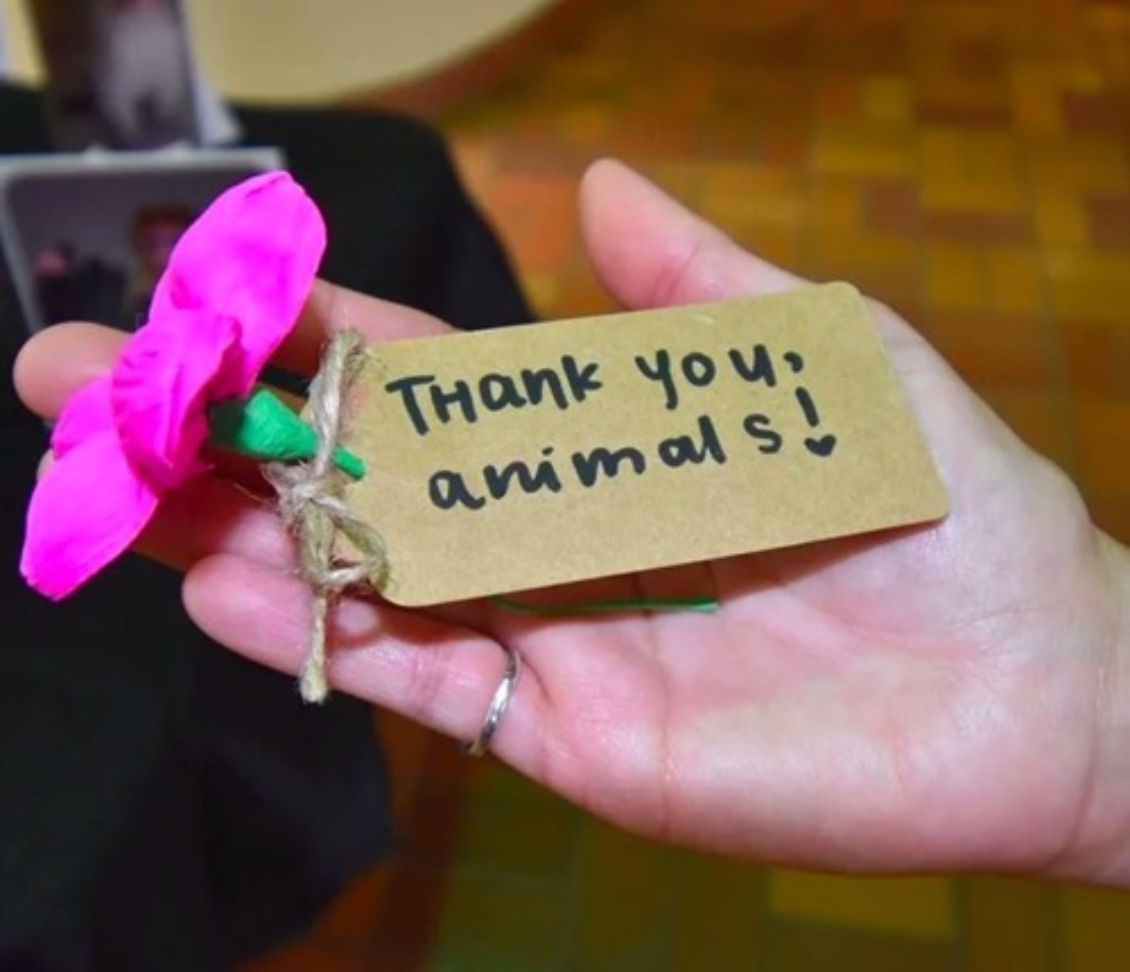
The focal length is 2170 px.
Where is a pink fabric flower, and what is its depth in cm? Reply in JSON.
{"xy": [175, 376], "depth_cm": 30.8}
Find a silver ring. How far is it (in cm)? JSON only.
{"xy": [496, 706], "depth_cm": 36.0}
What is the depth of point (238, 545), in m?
0.35
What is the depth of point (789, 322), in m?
0.36
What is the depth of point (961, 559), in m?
0.37
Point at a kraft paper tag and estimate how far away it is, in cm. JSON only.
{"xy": [633, 441], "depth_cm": 34.4}
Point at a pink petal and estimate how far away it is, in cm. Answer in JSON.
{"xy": [247, 270], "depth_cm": 32.6}
